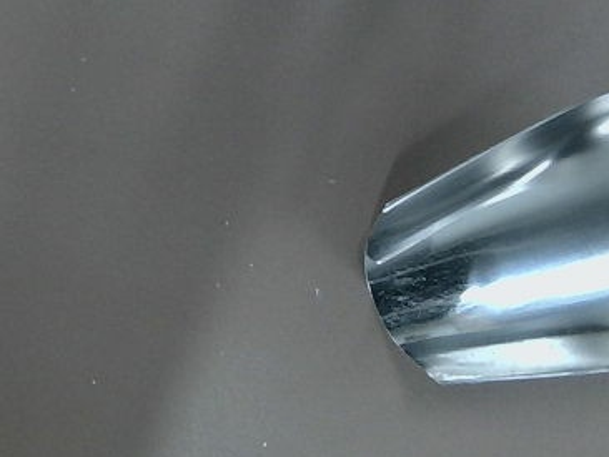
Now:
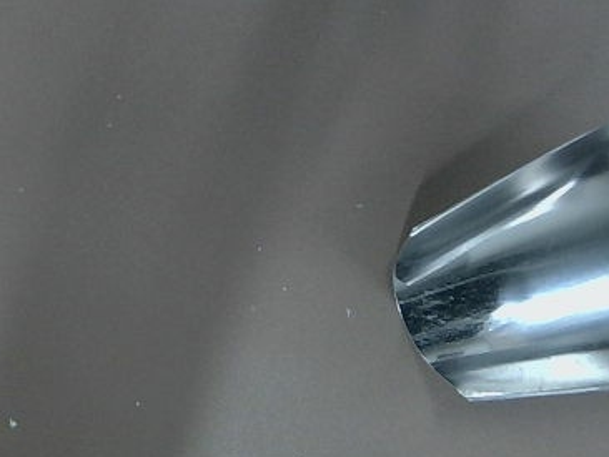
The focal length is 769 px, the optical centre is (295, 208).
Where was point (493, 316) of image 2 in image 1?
[464, 298]
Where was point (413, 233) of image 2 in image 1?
[385, 209]
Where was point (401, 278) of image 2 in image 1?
[372, 256]
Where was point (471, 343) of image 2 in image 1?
[441, 325]
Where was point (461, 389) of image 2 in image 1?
[432, 372]
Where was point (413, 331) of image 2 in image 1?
[383, 312]
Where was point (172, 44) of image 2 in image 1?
[141, 6]
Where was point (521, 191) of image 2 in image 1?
[496, 170]
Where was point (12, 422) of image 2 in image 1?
out of view
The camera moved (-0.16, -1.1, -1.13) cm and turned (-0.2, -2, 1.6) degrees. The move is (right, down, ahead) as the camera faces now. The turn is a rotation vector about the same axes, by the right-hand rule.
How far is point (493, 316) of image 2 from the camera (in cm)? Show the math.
Match in image 1: (464, 298)
Lens distortion: small
Corrected for the turn = (464, 298) rotated by (0.2, 2, -1.6) degrees = (495, 291)
Shift in y = 291 - 316 = -25 px
Pixels from centre = 291 - 208 = 83 px
Depth = (focal length × move down - pixels from centre × move ahead) / shift = (769 × (-1.1) - 83 × (-1.13)) / (-25) = (-845.9 - (-93.79)) / (-25) = -752.11 / (-25) = 30.1 cm
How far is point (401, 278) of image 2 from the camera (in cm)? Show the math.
Match in image 1: (372, 256)
Lens distortion: small
Corrected for the turn = (372, 256) rotated by (0.2, 2, -1.6) degrees = (400, 251)
Shift in y = 251 - 278 = -27 px
Pixels from centre = 251 - 208 = 43 px
Depth = (focal length × move down - pixels from centre × move ahead) / shift = (769 × (-1.1) - 43 × (-1.13)) / (-27) = (-845.9 - (-48.59)) / (-27) = -797.31 / (-27) = 29.5 cm
